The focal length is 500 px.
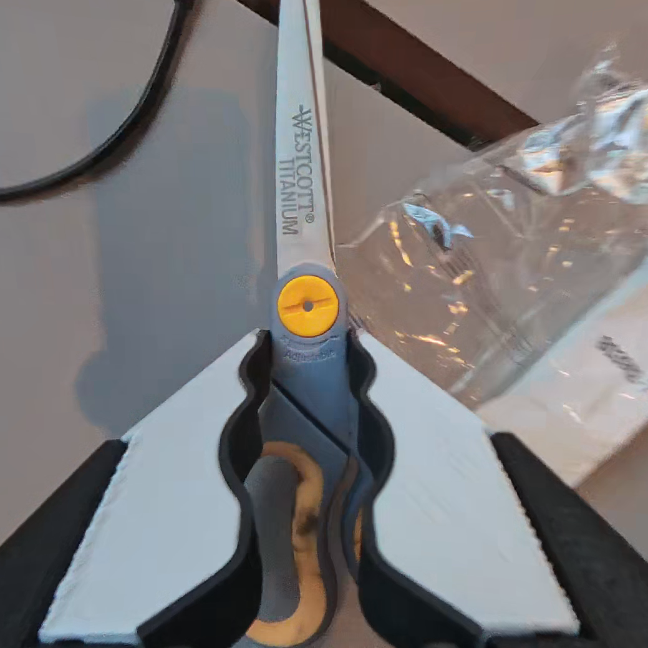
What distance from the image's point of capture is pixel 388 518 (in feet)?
0.25

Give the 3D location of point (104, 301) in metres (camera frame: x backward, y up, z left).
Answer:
(-0.162, 0.006, 0.071)

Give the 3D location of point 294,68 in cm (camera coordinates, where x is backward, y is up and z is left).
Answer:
(-14.6, 6.8, 0.9)

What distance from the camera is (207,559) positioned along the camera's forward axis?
0.220 feet

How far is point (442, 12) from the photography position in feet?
0.59

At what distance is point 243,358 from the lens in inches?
4.64

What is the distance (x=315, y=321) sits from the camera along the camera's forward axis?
0.14 metres

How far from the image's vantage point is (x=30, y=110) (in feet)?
0.51

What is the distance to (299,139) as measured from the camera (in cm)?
14.6

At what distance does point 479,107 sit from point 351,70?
46mm

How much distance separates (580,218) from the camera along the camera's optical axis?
0.15 m

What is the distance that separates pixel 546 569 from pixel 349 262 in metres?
0.12

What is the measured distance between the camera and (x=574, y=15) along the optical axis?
0.19m

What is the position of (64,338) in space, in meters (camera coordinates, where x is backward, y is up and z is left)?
(-0.160, -0.006, 0.084)
